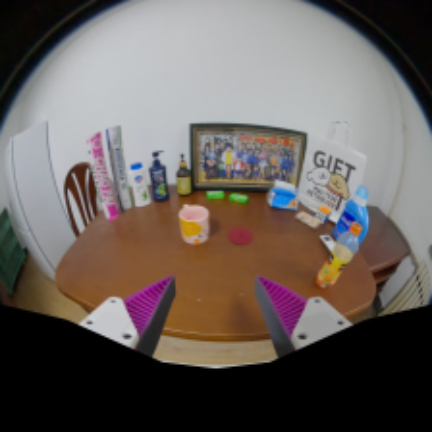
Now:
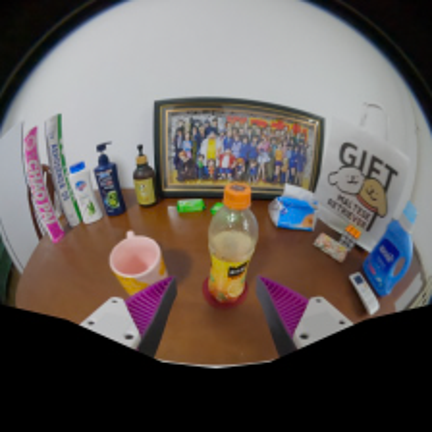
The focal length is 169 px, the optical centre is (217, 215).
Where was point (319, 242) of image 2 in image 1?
[298, 215]
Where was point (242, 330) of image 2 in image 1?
[251, 254]
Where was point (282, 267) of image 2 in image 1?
[273, 227]
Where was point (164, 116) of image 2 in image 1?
[196, 135]
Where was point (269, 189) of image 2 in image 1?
[266, 184]
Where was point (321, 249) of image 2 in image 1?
[300, 220]
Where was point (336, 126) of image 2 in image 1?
[312, 140]
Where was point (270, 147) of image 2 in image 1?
[268, 156]
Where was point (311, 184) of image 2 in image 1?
[297, 180]
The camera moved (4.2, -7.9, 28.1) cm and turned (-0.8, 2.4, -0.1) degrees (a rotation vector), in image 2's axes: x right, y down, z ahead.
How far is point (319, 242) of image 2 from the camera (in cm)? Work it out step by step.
Same point in image 1: (298, 215)
Lens distortion: too large to triangulate
Depth ~ 39.9 cm
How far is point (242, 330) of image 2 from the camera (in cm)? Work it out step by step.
Same point in image 1: (251, 254)
Lens distortion: too large to triangulate
Depth ~ 23.4 cm
